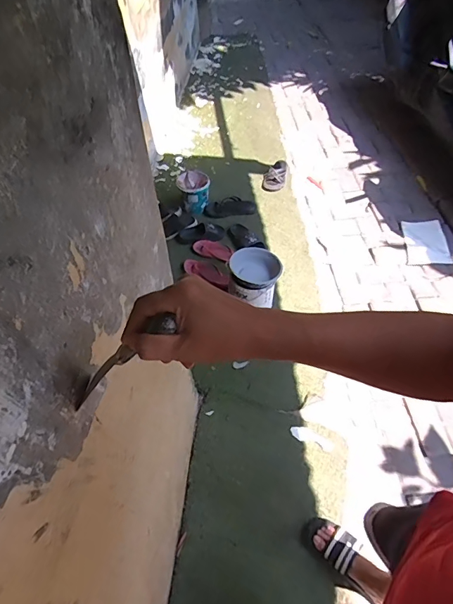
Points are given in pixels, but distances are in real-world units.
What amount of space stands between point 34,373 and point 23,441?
0.061 meters

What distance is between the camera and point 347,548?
1.262 metres

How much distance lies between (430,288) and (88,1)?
74.21 inches

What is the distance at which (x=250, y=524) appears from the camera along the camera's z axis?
131.0 centimetres

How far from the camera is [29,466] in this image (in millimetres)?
382

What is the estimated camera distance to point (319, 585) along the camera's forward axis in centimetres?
125.8

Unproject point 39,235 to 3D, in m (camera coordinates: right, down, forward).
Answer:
(-0.174, -0.062, 0.359)

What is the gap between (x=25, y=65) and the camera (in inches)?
12.51

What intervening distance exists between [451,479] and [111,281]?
4.737 feet

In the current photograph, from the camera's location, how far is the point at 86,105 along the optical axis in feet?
1.400

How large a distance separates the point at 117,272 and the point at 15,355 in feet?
0.789

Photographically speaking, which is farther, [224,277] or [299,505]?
[224,277]

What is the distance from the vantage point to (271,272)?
1667mm

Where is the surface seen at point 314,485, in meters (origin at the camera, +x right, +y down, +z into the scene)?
(0.288, 0.600, 1.384)

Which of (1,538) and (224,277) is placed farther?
(224,277)

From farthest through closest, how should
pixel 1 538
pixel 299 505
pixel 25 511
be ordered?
pixel 299 505 → pixel 25 511 → pixel 1 538

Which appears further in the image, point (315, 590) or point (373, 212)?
point (373, 212)

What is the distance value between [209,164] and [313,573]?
2.096 meters

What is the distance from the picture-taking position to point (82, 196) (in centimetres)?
44.2

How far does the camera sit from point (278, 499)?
134.8cm

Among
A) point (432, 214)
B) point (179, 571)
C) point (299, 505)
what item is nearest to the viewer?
point (179, 571)

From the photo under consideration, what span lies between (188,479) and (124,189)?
1082 millimetres

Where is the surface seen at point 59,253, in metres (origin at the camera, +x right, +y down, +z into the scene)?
(-0.171, -0.050, 0.397)
